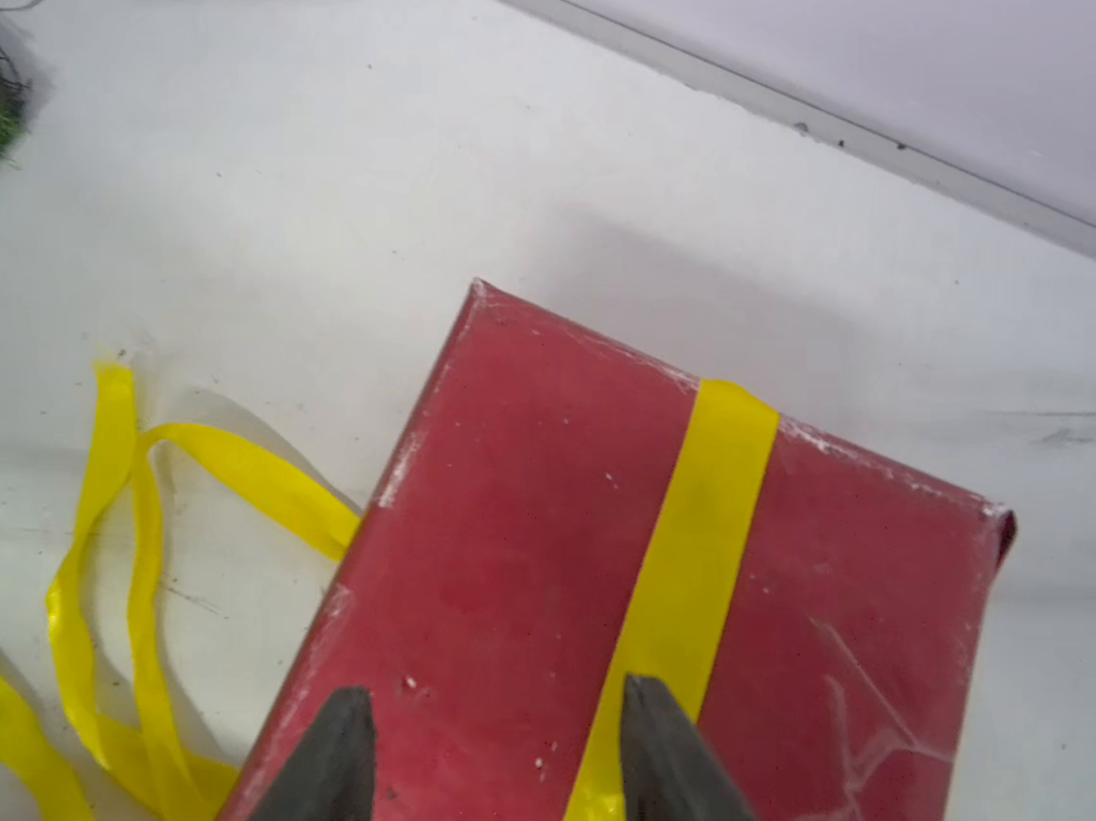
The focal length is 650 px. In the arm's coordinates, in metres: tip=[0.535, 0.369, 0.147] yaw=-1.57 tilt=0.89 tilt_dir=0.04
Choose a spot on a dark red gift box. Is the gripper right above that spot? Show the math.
Dark red gift box: pixel (505, 586)
Going straight down, the gripper lands at: (502, 701)
Gap right in the picture ≈ 0.001 m
Gap up in the picture ≈ 0.021 m
Picture right, in the arm's axes = (cos(yaw), sin(yaw)) = (cos(-1.57), sin(-1.57)) = (0.001, -1.000)
Picture up, in the arm's axes = (-sin(yaw), cos(yaw)) = (1.000, 0.001)
Move = gap right · picture right + gap up · picture up = 0.001 · (0.001, -1.000) + 0.021 · (1.000, 0.001) = (0.021, -0.001) m
New position = tip + move = (0.535, 0.369) + (0.021, -0.001) = (0.556, 0.368) m
Distance to move = √(0.021² + (-0.001)²) = 0.021 m
Lined up (within 0.02 m)? 0.021 ≥ 0.02, so no
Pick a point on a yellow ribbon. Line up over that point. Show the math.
Yellow ribbon: pixel (710, 524)
Going straight down, the gripper lands at: (502, 701)
Gap right in the picture ≈ 0.046 m
Gap up in the picture ≈ 0.033 m
Picture right, in the arm's axes = (cos(yaw), sin(yaw)) = (cos(-1.57), sin(-1.57)) = (0.001, -1.000)
Picture up, in the arm's axes = (-sin(yaw), cos(yaw)) = (1.000, 0.001)
Move = gap right · picture right + gap up · picture up = 0.046 · (0.001, -1.000) + 0.033 · (1.000, 0.001) = (0.033, -0.046) m
New position = tip + move = (0.535, 0.369) + (0.033, -0.046) = (0.568, 0.323) m
Distance to move = √(0.033² + (-0.046)²) = 0.057 m
Lined up before moving (within 0.02 m)? 0.057 ≥ 0.02, so no
